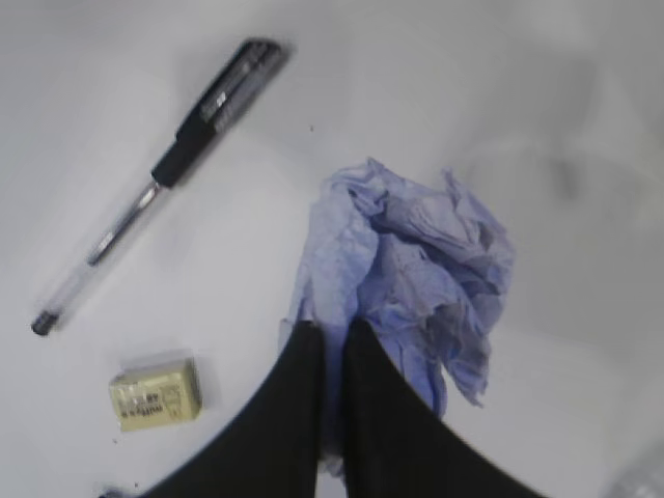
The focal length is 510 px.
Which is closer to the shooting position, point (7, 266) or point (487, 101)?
point (487, 101)

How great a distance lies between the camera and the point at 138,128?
0.20m

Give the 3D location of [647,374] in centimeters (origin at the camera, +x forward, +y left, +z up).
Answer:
(20.6, -12.5, -5.8)

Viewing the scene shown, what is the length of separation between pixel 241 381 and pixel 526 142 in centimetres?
15.2

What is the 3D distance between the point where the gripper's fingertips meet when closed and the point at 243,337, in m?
0.10

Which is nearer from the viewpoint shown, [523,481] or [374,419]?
[374,419]

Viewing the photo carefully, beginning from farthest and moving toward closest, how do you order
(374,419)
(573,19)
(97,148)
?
1. (97,148)
2. (573,19)
3. (374,419)

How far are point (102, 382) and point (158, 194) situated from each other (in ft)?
0.28

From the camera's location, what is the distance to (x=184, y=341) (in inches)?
8.57

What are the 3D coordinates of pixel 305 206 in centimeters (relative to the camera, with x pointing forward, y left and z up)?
(20.6, 1.2, 0.9)

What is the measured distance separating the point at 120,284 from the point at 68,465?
8.8 centimetres

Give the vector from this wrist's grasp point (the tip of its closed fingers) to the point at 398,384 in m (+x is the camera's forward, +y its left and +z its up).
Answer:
(-0.033, -0.012, -0.001)

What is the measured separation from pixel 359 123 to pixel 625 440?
169 millimetres

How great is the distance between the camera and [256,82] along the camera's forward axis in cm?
19.7

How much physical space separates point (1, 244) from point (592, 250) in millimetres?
242

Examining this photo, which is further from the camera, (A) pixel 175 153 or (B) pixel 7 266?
(B) pixel 7 266

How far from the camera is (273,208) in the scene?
0.21 m

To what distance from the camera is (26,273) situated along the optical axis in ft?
0.71

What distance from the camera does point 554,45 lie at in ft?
0.62

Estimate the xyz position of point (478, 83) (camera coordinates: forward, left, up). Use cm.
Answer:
(19.4, -5.4, 5.5)

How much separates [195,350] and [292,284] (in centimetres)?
5.1

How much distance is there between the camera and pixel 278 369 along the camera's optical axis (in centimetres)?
9.3

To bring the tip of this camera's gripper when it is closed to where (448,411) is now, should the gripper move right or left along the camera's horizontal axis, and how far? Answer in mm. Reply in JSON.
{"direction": "right", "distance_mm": 49}

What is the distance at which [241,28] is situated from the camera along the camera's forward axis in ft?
0.65

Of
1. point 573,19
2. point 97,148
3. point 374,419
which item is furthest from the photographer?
point 97,148

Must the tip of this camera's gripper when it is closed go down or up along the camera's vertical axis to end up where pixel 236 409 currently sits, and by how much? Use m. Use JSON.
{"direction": "down", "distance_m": 0.052}

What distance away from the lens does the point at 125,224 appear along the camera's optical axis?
20.8 centimetres
